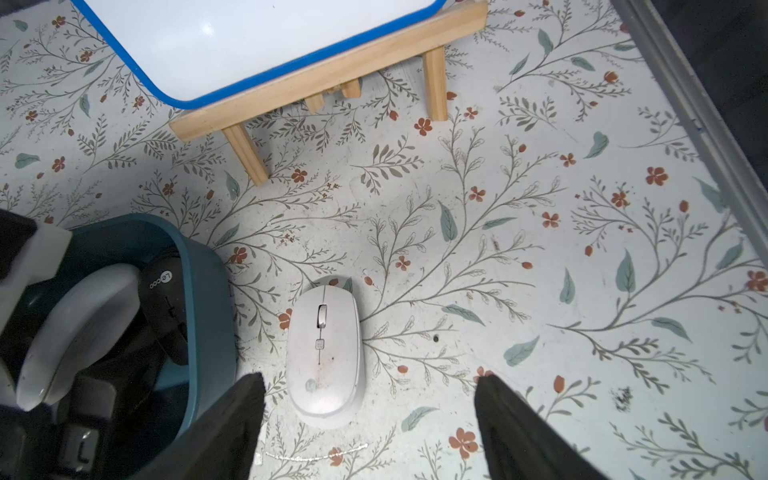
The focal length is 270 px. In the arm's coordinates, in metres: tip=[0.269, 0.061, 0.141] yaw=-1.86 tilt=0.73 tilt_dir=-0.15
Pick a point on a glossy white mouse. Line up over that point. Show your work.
Glossy white mouse: at (324, 362)
Going straight down, the gripper lands at: (392, 343)
Gap right in the picture ≈ -0.048 m
Gap up in the picture ≈ -0.010 m
Picture right, in the arm's axes = (cos(yaw), sin(yaw)) = (cos(-1.86), sin(-1.86)) = (-0.285, -0.958)
Picture up, in the arm's axes = (-sin(yaw), cos(yaw)) = (0.958, -0.285)
Move = gap right × picture right + gap up × picture up = -0.048 × (-0.285, -0.958) + (-0.010) × (0.958, -0.285) = (0.004, 0.049) m
Goal = tip + move = (0.269, 0.061) + (0.004, 0.049) = (0.273, 0.110) m
Distance to move = √(0.004² + 0.049²) = 0.049 m
Already lined up (within 0.02 m)? 0.049 ≥ 0.02, so no
